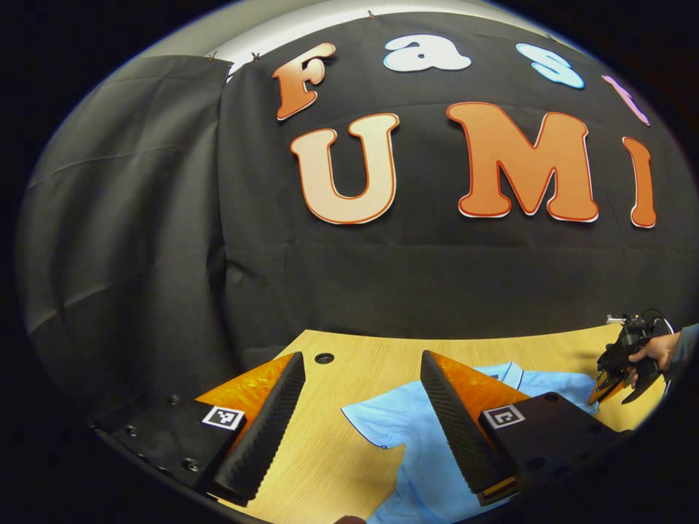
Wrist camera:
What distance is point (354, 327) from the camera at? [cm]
67.7
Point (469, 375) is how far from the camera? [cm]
10.2
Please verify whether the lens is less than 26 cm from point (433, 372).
Yep
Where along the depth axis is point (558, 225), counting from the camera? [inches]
14.7
